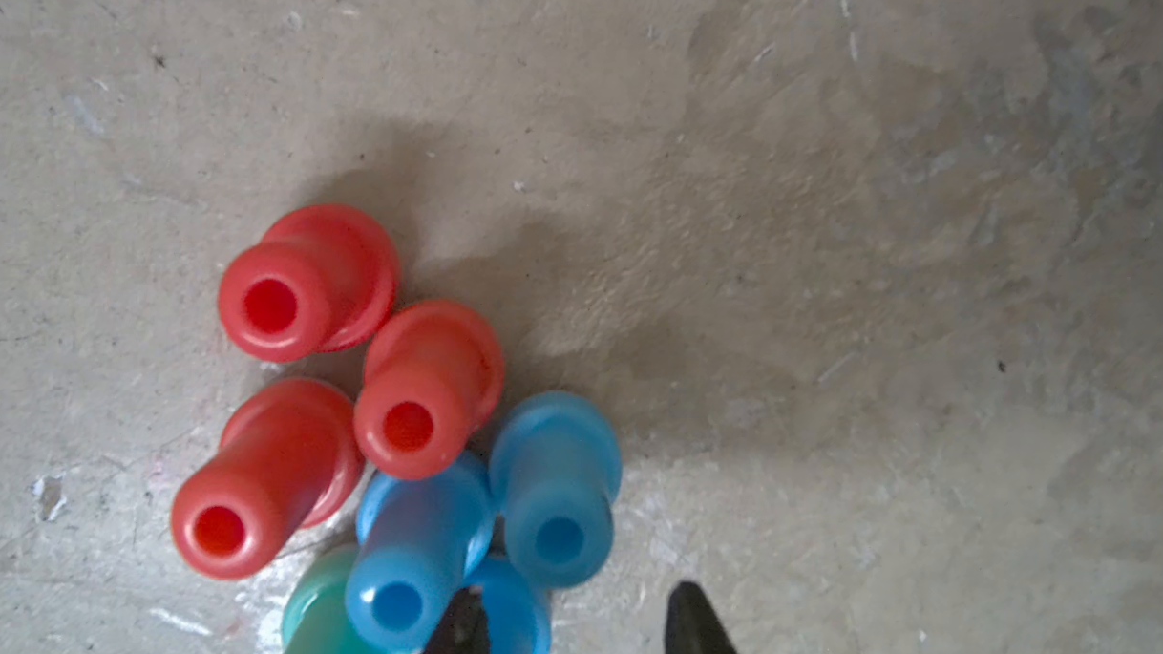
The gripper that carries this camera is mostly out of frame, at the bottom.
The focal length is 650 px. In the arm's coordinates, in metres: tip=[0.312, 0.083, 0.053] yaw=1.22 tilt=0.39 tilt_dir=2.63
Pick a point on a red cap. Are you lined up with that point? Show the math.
Red cap: at (427, 403)
Spot straight below the gripper: (573, 588)
Error right in the picture ≈ -0.022 m
Error up in the picture ≈ 0.029 m
Picture right, in the arm's axes = (cos(yaw), sin(yaw)) = (cos(1.22), sin(1.22)) = (0.344, 0.939)
Picture up, in the arm's axes = (-sin(yaw), cos(yaw)) = (-0.939, 0.344)
Move = error right × picture right + error up × picture up = -0.022 × (0.344, 0.939) + 0.029 × (-0.939, 0.344) = (-0.035, -0.011) m
New position = tip + move = (0.312, 0.083) + (-0.035, -0.011) = (0.277, 0.072) m
Length of the move = √((-0.035)² + (-0.011)²) = 0.037 m
Lined up (within 0.02 m)? 0.037 ≥ 0.02, so no
